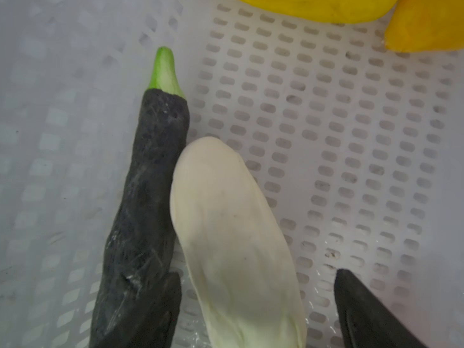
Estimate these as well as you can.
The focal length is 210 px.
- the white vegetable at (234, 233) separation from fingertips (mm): 21
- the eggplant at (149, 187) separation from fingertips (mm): 71
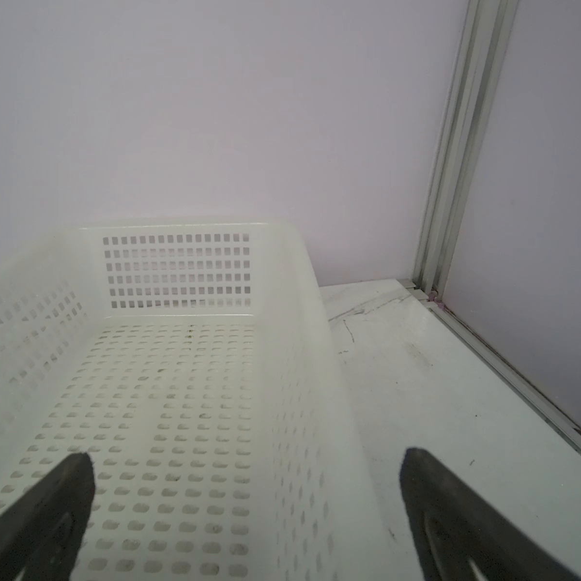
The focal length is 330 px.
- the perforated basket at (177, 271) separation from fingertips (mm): 273
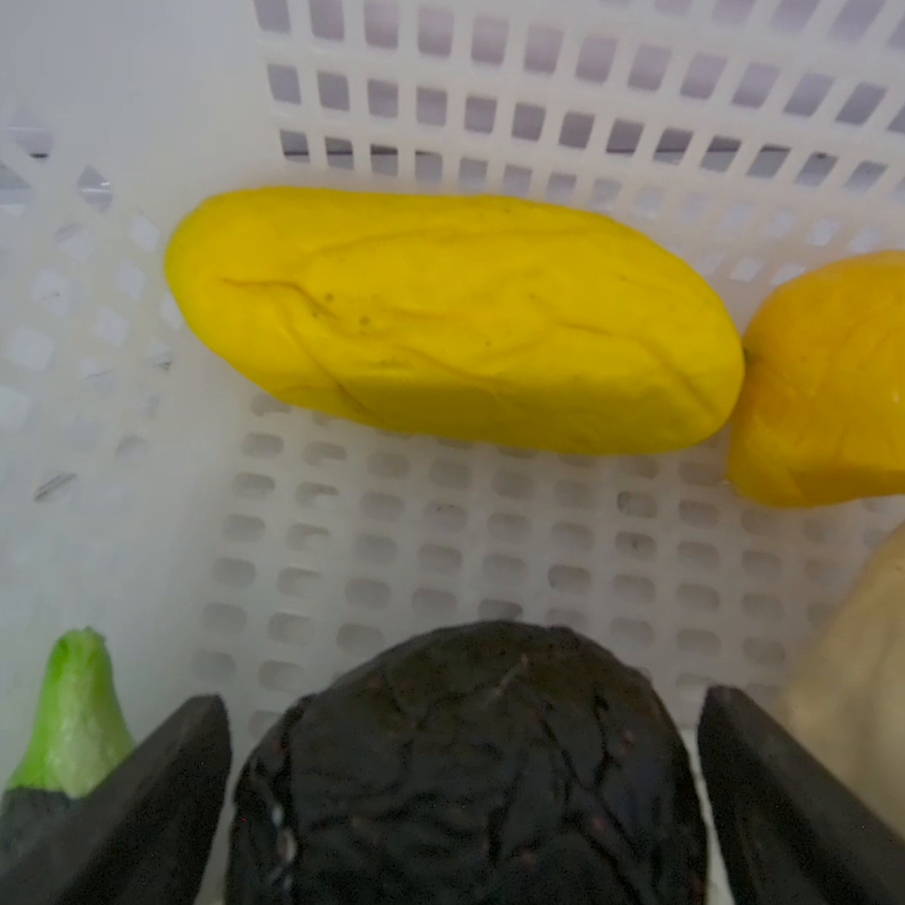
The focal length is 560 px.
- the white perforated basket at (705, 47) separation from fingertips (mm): 121
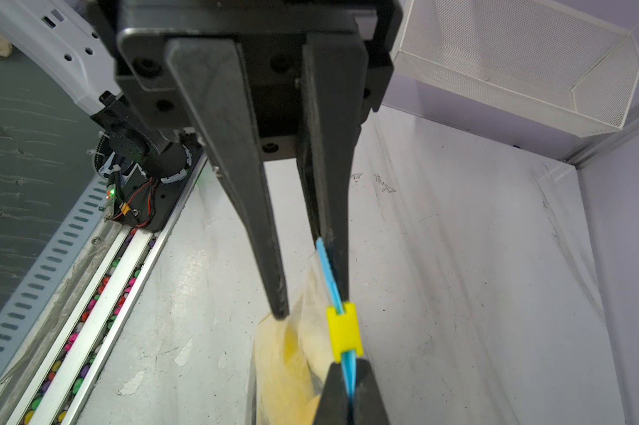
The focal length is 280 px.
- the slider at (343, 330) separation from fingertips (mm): 17
